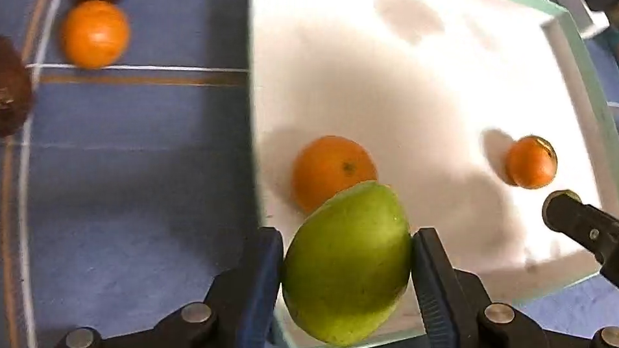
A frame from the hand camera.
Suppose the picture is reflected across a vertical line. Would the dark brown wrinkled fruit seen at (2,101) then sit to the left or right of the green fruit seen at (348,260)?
right

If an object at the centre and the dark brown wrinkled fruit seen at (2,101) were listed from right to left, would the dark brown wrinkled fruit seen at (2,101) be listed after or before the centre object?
after

